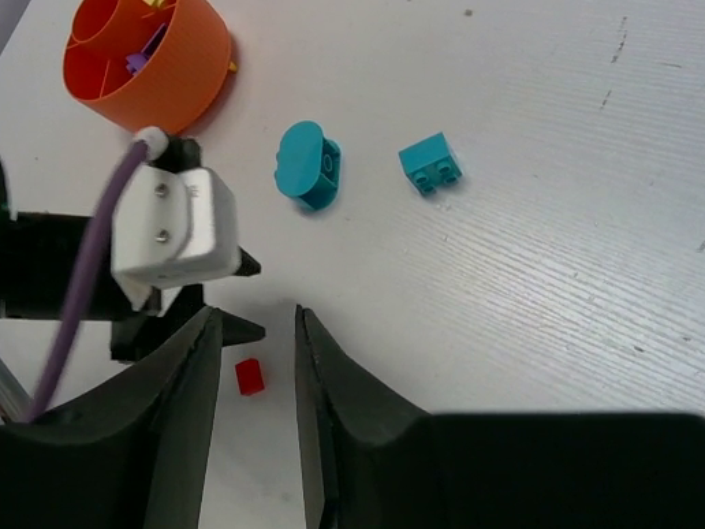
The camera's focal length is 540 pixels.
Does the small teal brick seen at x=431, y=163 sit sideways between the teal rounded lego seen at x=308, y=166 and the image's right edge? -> yes
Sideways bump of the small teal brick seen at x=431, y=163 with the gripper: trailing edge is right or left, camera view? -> left
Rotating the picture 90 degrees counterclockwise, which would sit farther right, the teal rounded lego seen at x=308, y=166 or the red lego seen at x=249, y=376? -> the red lego
